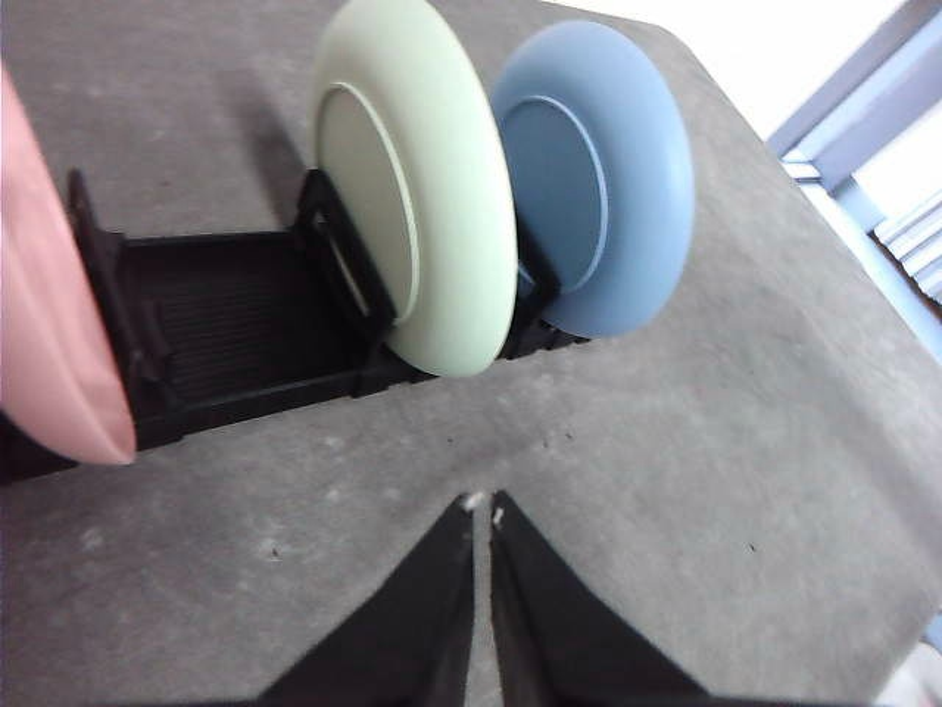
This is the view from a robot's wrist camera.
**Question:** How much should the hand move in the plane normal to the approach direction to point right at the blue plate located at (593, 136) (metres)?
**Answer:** 0.059 m right; 0.055 m up

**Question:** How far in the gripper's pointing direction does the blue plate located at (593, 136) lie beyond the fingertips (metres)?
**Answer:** 0.277 m

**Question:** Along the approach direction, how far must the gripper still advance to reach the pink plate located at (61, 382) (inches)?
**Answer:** 3.1 in

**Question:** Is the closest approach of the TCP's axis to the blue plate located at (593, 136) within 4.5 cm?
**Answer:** no

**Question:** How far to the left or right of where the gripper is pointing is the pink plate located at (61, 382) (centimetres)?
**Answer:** 12.6 cm left

